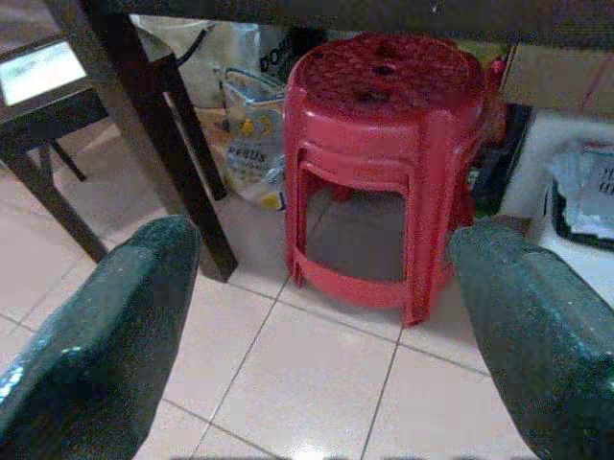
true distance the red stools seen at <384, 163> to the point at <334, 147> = 7.4 cm
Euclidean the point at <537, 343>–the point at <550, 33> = 30.0 cm
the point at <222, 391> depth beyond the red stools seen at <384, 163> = 24.0 cm
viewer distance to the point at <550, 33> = 28.1 cm
